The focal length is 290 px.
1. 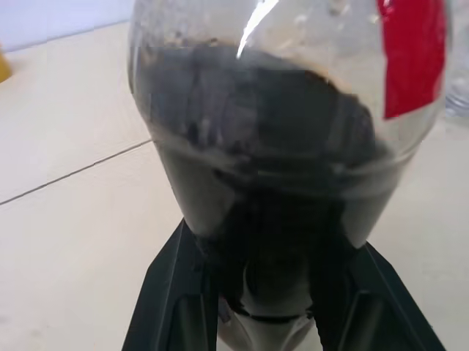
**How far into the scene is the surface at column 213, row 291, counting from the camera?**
I'd say 6.5 centimeters.

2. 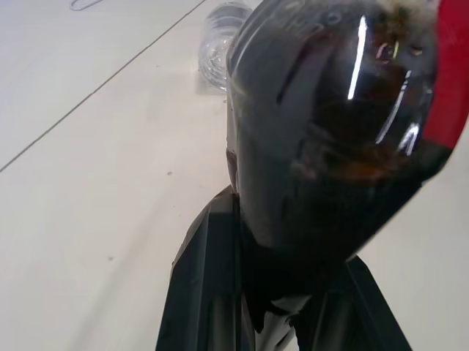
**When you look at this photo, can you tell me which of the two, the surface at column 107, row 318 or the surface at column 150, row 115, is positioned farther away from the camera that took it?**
That's the surface at column 150, row 115.

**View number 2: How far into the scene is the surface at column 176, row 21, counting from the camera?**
About 40.9 centimeters.

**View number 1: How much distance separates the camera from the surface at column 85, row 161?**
24.1 centimeters, roughly.

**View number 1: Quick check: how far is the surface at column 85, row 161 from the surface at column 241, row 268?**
approx 22.0 centimeters

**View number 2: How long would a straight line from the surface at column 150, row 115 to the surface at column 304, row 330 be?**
Around 25.2 centimeters.

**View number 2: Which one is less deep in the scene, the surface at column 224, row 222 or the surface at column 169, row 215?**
The surface at column 224, row 222 is closer.

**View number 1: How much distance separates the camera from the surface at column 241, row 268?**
I'd say 6.4 centimeters.

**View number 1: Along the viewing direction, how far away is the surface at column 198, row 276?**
Around 6.2 centimeters.

